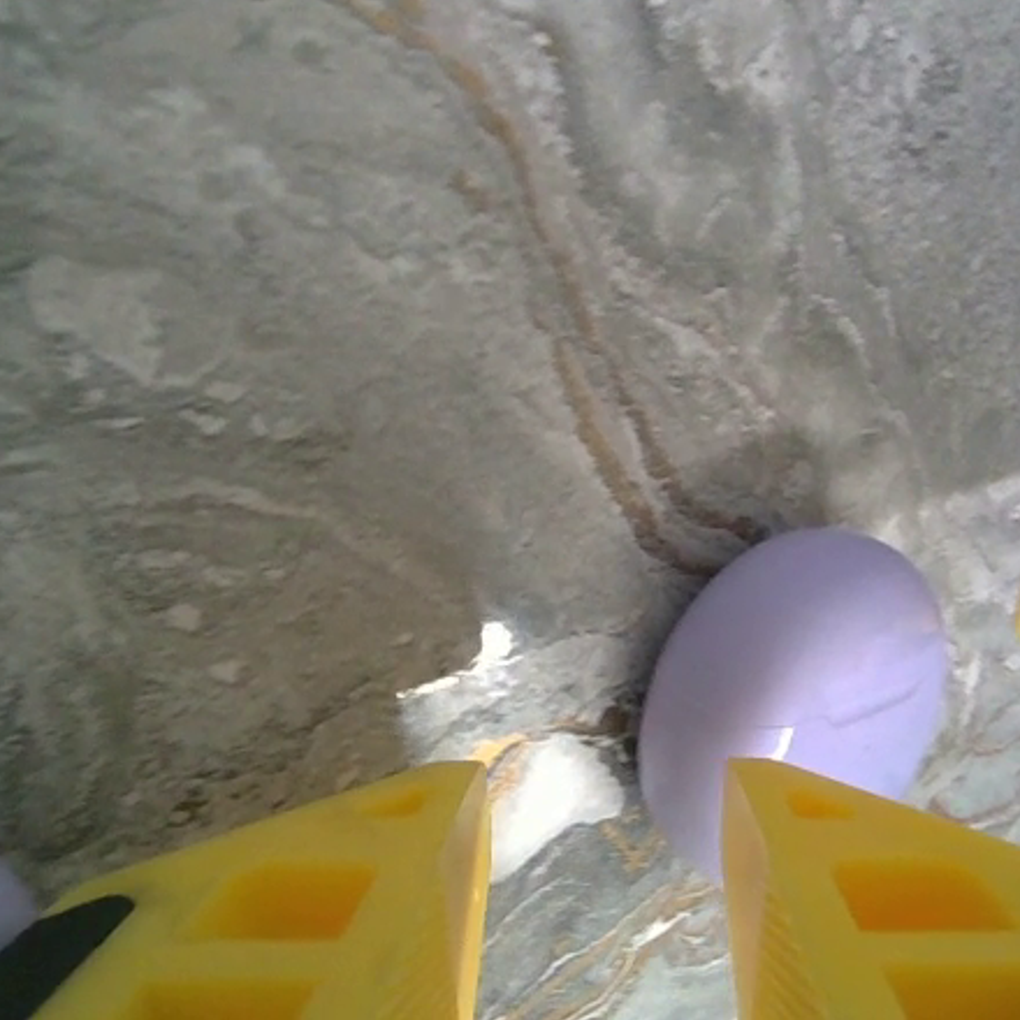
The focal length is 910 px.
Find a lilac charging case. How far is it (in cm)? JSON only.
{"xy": [807, 657], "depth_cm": 10.7}
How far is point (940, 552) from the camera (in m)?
0.158
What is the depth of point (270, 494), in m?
0.080
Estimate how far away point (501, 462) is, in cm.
9.5
